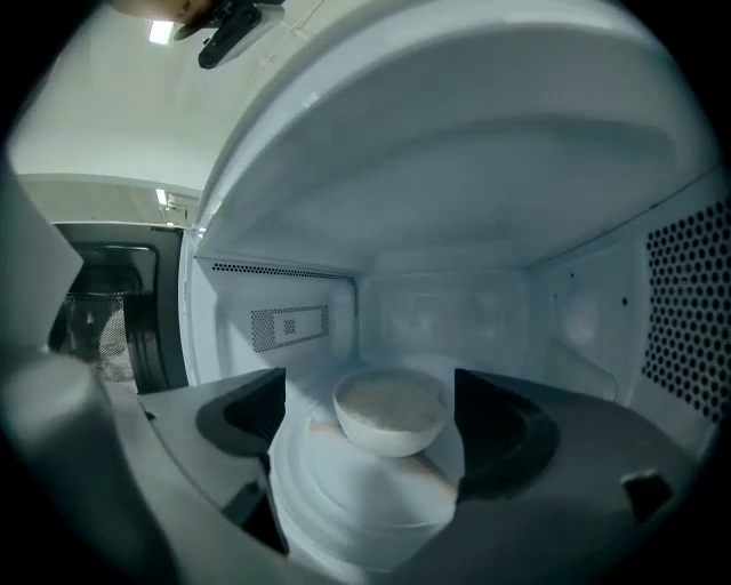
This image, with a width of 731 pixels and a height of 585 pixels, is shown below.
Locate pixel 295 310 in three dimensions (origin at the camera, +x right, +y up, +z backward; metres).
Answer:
(-0.102, -0.027, -0.236)

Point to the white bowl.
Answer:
(390, 413)

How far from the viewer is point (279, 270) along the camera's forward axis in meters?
0.192

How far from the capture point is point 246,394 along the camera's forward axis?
0.164ft

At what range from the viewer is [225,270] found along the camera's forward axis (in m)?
0.137

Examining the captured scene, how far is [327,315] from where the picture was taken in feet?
0.942

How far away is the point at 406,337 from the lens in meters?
0.286

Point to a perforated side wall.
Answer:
(684, 307)

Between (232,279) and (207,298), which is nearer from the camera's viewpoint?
(207,298)

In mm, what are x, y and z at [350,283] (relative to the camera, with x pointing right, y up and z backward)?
(-30, 13, -311)

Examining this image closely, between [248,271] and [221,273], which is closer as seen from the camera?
[221,273]

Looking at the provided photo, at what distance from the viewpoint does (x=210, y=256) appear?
121 mm

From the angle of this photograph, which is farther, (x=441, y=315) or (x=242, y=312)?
(x=441, y=315)

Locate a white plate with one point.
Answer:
(343, 503)

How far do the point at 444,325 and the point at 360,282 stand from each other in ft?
0.544

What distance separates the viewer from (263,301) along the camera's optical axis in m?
0.192

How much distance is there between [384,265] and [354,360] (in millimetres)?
179

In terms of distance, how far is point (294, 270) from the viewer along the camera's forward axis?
208 mm

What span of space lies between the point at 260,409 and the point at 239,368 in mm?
153

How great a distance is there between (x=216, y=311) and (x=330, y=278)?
0.552 feet
